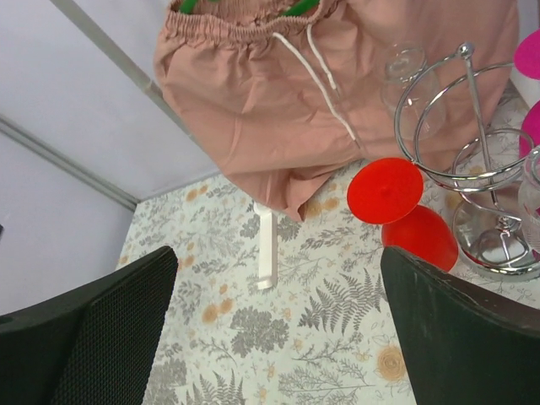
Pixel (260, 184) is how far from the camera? Its depth is about 65.9 cm.
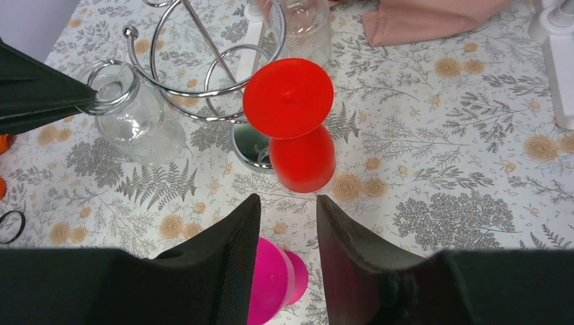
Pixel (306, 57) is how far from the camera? Its depth is about 35.8 cm.
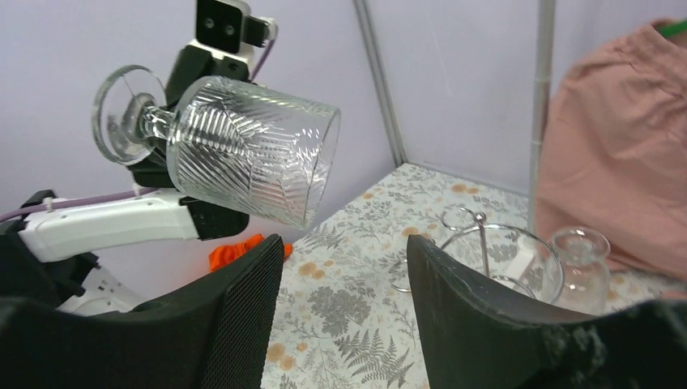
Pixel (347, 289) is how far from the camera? Its depth is about 76.3 cm.
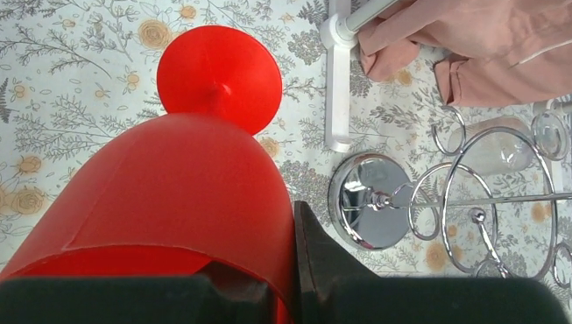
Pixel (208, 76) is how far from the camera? Its depth is about 21.4 cm.
